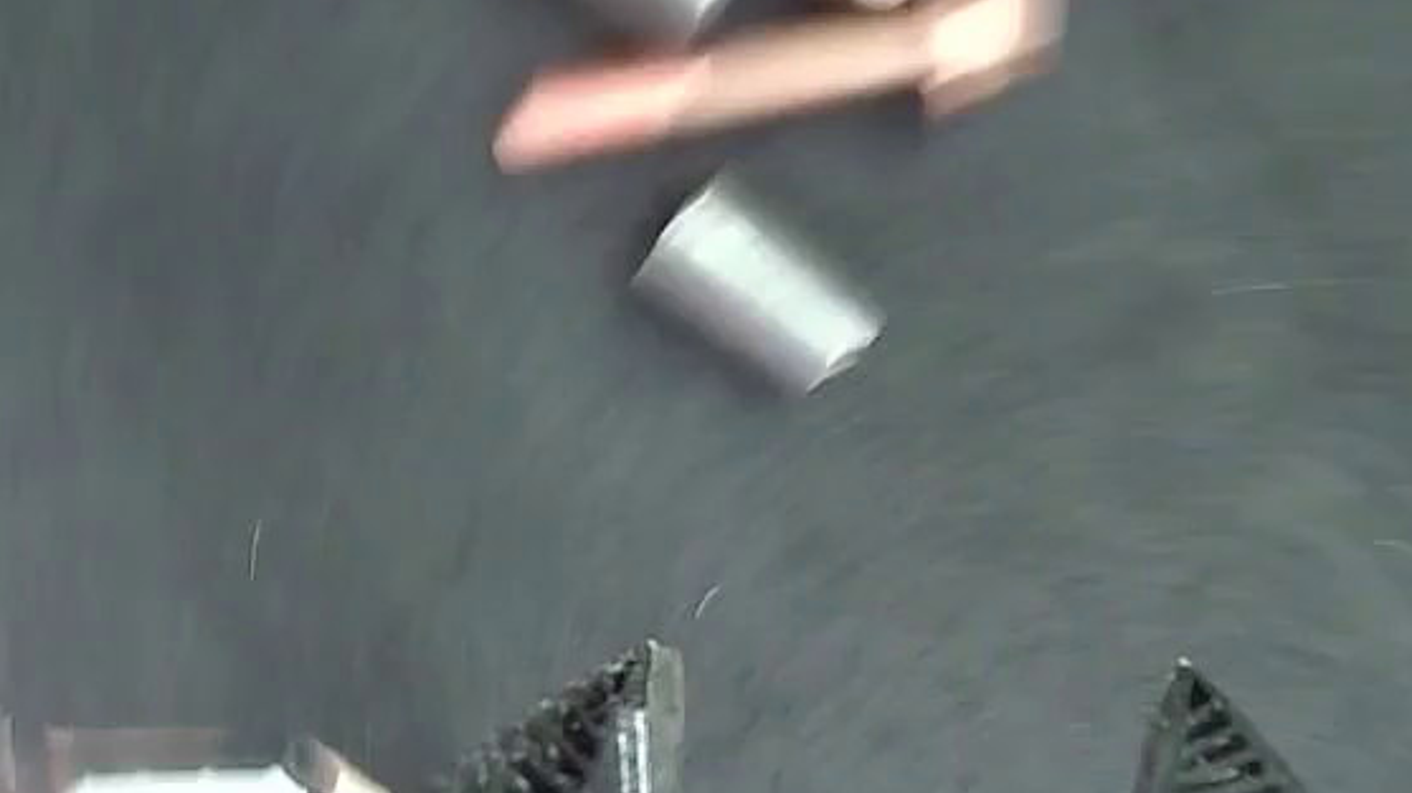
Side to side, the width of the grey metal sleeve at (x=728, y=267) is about 2.2 centimetres.
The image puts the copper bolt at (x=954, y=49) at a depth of 16.9 centimetres.
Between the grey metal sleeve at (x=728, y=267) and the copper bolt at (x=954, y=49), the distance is 4.8 centimetres.
